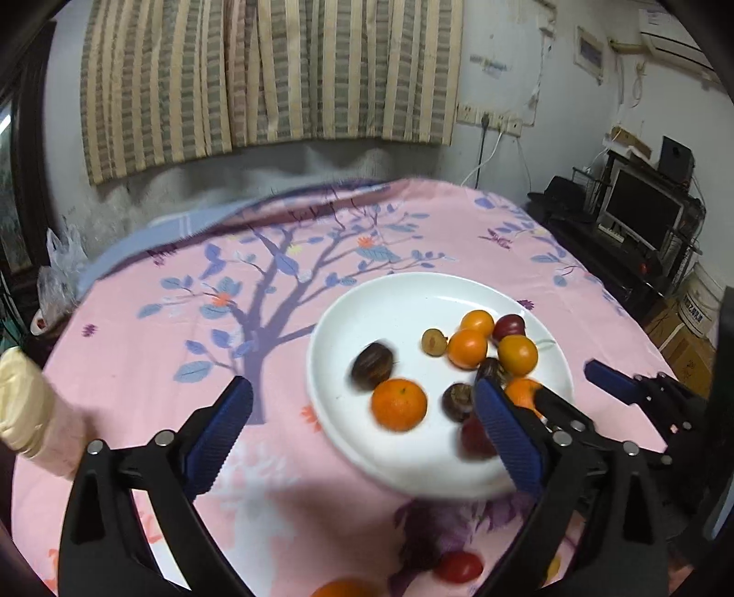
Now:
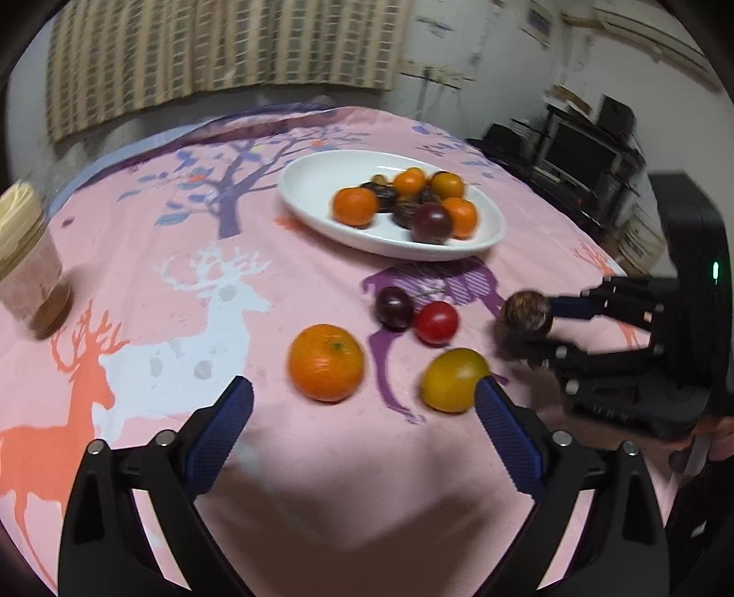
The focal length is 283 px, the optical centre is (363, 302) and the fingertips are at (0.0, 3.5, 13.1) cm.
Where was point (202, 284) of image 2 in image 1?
[226, 491]
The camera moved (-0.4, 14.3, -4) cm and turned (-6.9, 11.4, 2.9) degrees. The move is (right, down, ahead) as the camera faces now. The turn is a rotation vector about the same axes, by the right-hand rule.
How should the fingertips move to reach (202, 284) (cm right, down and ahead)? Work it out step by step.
Match in image 1: (226, 491)
Lens distortion: too large to triangulate
Estimated depth ~ 19.2 cm
Right of the camera ~ -12.4 cm
Down from the camera ~ -1.4 cm
Offset = (right, down, depth) - fingertips = (-12.4, -1.4, 19.2) - (0.0, 3.5, 13.1) = (-12.4, -4.9, 6.1) cm
Between the fingers? no
